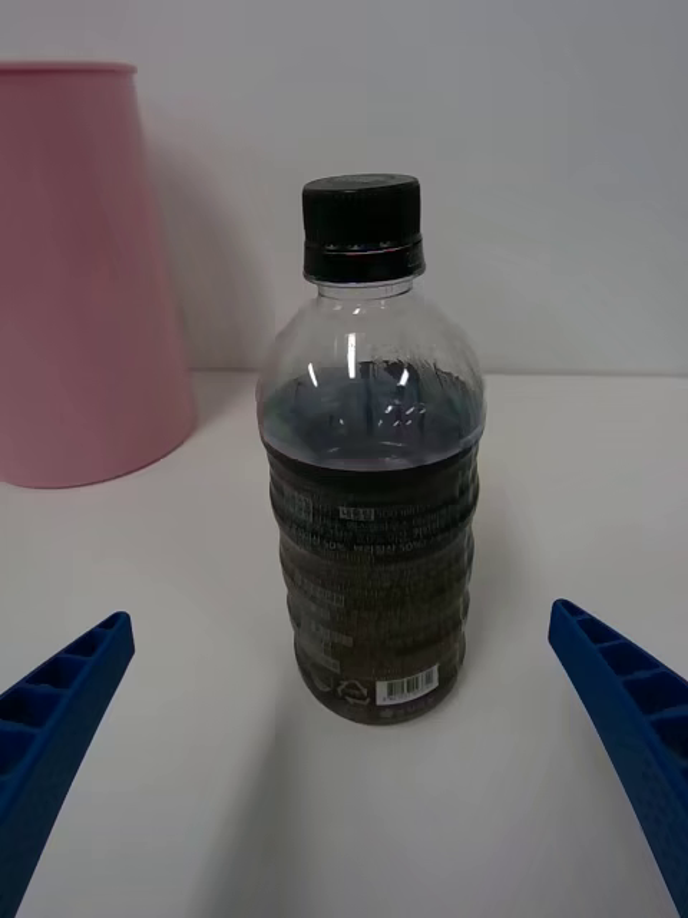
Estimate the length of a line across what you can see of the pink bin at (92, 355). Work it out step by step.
Actual size ≈ 23.0 cm
Opposite edges: (97, 65), (97, 481)
Size in the image = 481 - 65 = 416 px
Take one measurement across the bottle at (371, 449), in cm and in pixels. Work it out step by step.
Actual size ≈ 6.0 cm
Opposite edges: (269, 455), (478, 443)
Size in the image = √((478 - 269)² + (455 - 443)²) = 209 px
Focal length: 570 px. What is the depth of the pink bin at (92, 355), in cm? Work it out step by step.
Depth = focal length × actual size / size in the image = 570 × 23.0 / 416 = 31.5 cm
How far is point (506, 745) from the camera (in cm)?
20.3
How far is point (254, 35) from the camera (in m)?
0.364
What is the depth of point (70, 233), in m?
0.295
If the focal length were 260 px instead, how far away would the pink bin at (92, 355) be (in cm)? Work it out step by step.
Depth = focal length × actual size / size in the image = 260 × 23.0 / 416 = 14.4 cm
